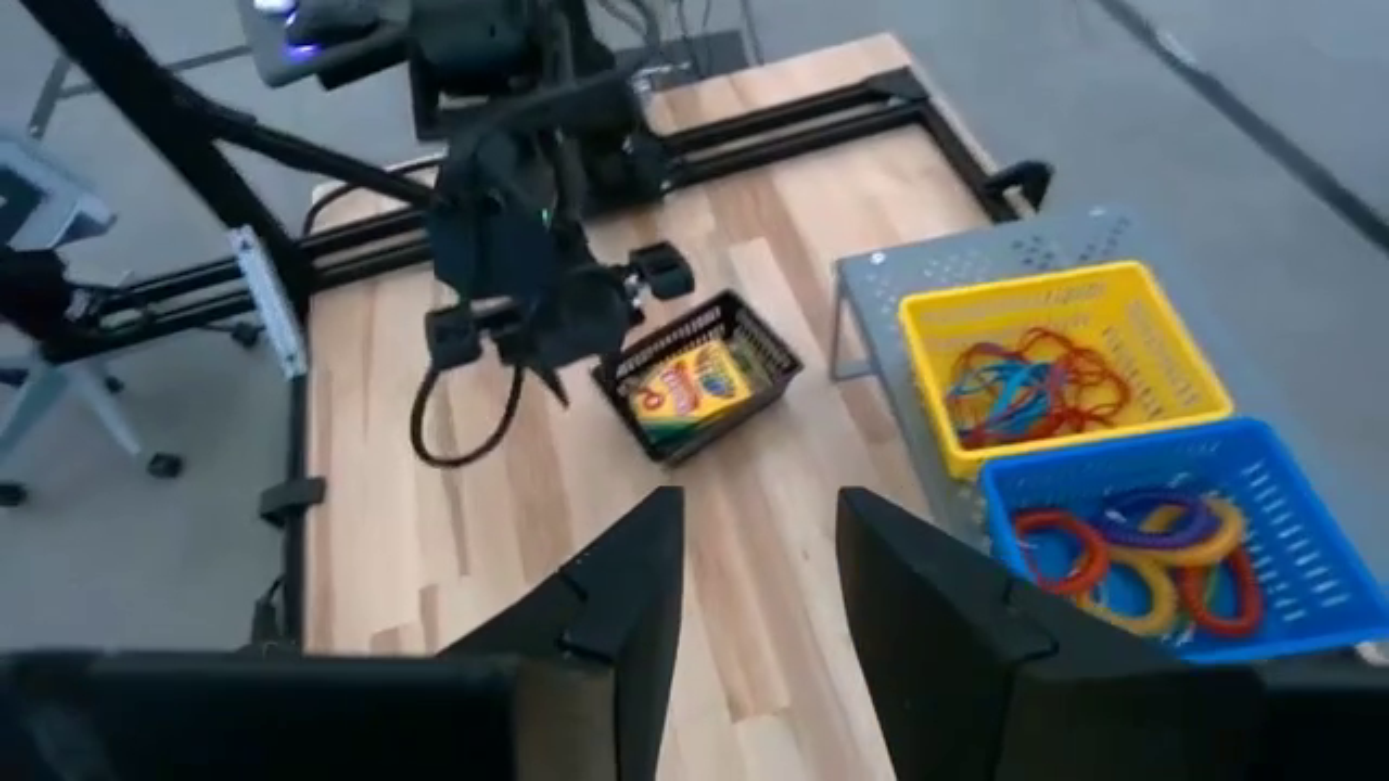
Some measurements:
In a top-bottom mirrored copy of this photo, which side shows the blue basket at pixel (1227, 456), left or right?

right

To slide the yellow basket at pixel (1101, 302) to the horizontal centre of the photo, which way should it move, right or left?

left

